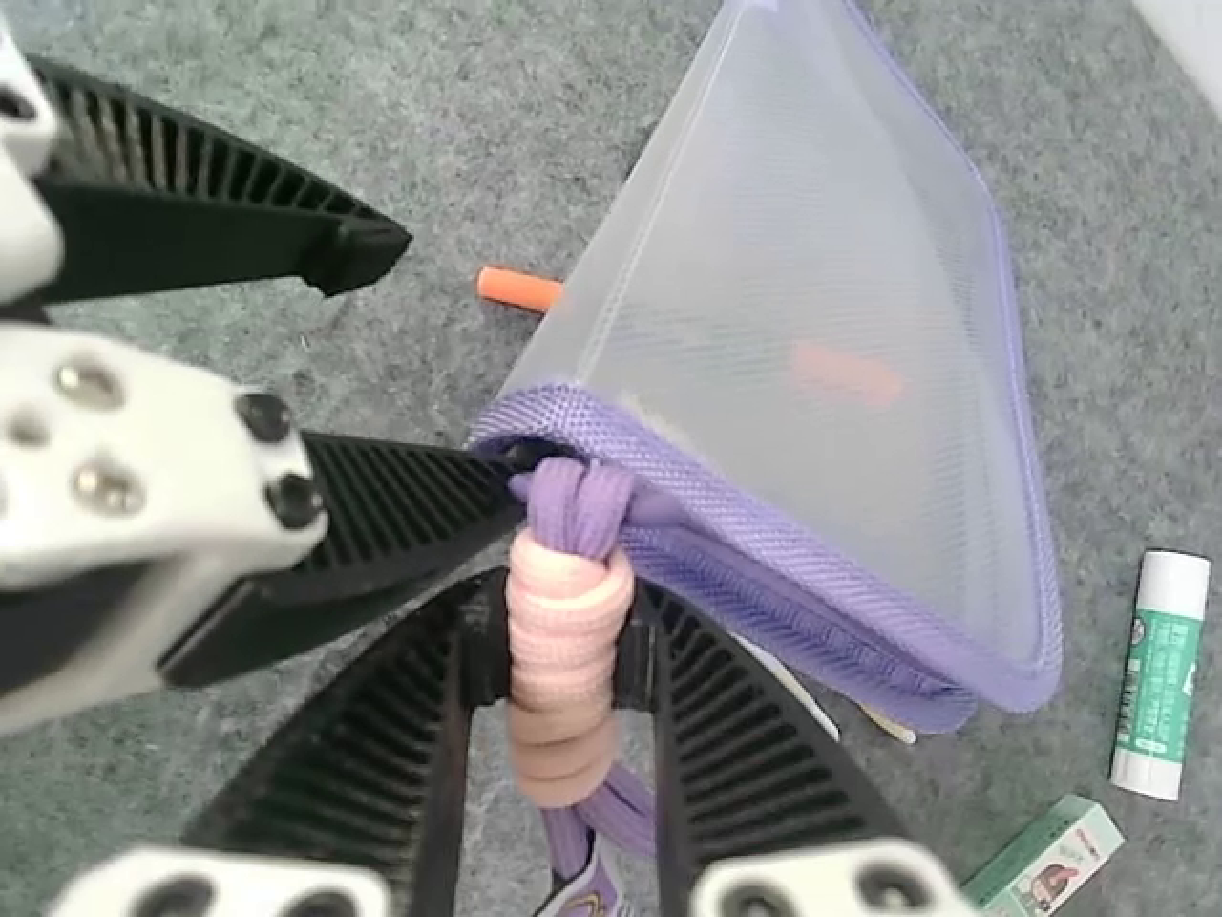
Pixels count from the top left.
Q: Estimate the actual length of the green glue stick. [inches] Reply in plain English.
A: 3.2 inches end to end.
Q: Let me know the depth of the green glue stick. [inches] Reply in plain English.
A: Around 11.4 inches.
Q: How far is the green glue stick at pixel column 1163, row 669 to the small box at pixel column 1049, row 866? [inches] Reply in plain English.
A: Around 3.0 inches, point to point.
